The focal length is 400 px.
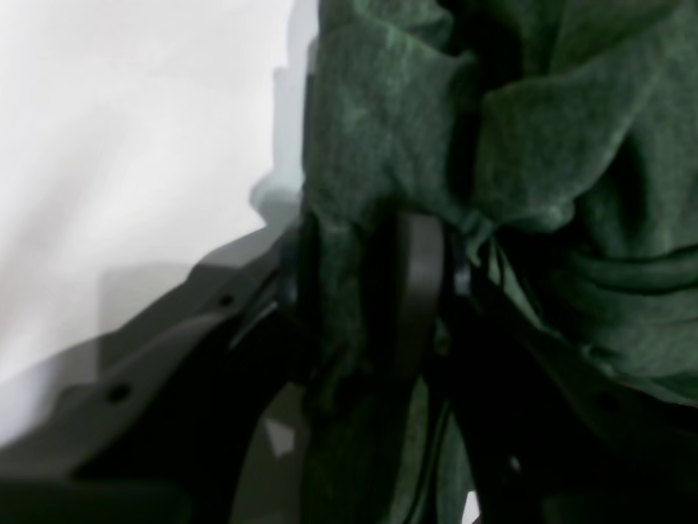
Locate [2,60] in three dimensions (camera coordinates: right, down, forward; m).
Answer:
(-0.067, -0.039, 0.079)

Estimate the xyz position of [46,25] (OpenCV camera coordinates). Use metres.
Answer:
(-0.061, -0.048, 0.083)

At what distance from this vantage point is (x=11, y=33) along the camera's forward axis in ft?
0.26

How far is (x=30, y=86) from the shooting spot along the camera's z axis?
0.268 feet

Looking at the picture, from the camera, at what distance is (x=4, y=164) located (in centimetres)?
8.1

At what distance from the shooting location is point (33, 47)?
82 mm

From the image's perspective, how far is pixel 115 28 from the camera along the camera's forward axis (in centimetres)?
8.9

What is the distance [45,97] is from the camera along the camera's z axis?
8.3cm

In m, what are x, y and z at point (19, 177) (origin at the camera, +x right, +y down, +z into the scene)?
(-0.066, -0.017, 0.082)

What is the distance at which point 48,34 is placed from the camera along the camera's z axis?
3.27 inches

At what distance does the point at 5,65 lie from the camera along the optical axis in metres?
0.08

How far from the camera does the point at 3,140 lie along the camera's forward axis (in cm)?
8.0
